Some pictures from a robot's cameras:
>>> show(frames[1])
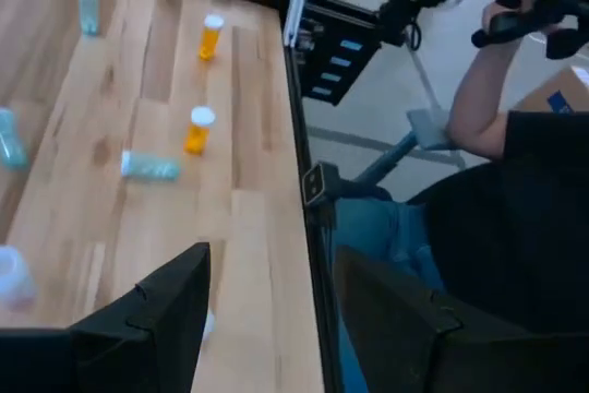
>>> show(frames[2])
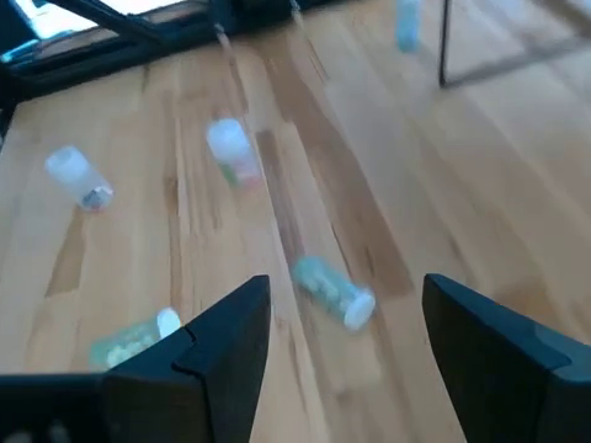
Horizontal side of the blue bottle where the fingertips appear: left
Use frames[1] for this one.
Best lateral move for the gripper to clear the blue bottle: right.
